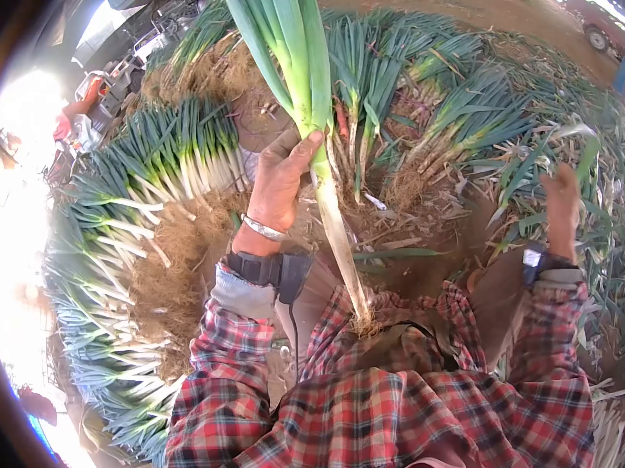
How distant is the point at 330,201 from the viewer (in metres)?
0.302

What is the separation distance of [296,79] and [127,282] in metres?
0.989

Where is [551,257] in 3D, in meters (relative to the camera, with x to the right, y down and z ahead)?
(0.337, 0.036, 0.214)

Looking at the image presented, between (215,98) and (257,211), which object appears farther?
(215,98)

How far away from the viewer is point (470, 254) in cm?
75.3

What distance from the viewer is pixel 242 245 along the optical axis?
0.263m

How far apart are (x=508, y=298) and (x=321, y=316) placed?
0.381m

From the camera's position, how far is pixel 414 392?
0.202 m

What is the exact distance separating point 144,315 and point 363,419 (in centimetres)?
94.6

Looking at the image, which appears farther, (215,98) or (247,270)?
(215,98)

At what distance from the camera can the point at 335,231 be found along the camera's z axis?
1.052 ft

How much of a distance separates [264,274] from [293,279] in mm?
34

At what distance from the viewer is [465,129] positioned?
0.828m

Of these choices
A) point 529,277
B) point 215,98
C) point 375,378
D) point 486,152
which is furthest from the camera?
point 215,98

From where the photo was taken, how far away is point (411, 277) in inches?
31.66

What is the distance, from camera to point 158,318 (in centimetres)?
79.3

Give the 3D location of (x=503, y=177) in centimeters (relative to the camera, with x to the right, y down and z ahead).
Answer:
(76.1, -23.3, 72.5)

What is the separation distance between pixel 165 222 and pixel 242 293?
803 mm

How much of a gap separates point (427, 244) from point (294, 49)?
0.798m

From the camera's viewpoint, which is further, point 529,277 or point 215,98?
point 215,98

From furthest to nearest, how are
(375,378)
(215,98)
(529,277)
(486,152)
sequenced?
(215,98), (486,152), (529,277), (375,378)

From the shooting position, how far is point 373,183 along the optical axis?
0.952 m

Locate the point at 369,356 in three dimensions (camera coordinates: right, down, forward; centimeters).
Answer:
(8.2, 18.9, 32.6)
